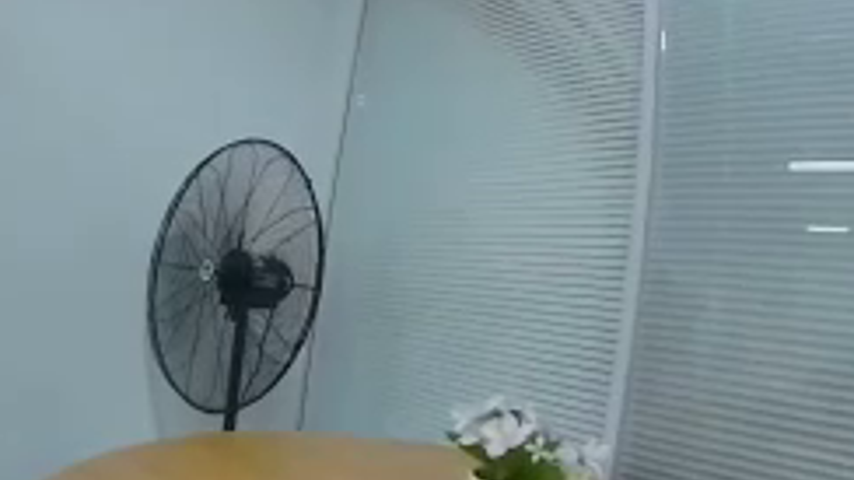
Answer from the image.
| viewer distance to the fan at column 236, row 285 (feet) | 5 |
